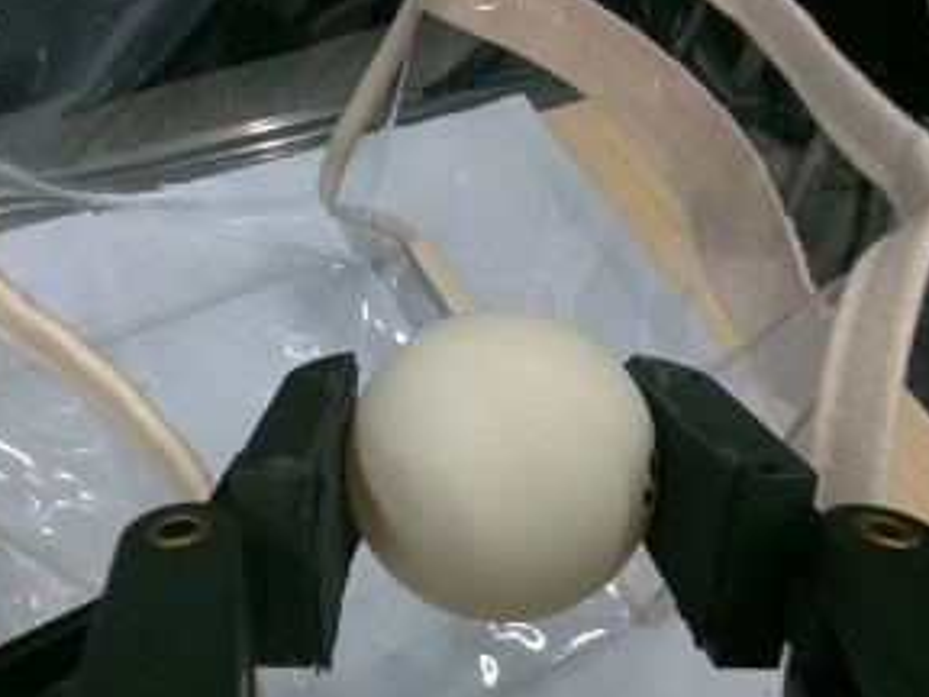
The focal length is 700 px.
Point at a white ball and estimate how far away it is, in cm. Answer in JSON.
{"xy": [504, 427], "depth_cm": 7.8}
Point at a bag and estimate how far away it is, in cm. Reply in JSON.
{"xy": [688, 198], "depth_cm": 19.3}
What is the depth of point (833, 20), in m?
1.232
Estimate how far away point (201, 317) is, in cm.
31.4
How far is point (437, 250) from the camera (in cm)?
34.6
